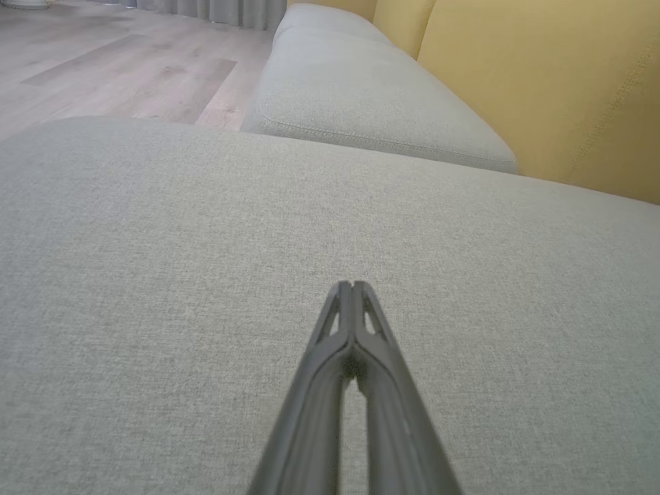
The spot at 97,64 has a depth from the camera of one hundred sixty-eight centimetres.
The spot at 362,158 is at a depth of forty-two centimetres.
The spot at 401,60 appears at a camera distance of one hundred thirteen centimetres.
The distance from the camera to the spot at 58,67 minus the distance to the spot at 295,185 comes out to one hundred twenty-four centimetres.
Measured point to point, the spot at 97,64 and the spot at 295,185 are one hundred ninety-three centimetres apart.
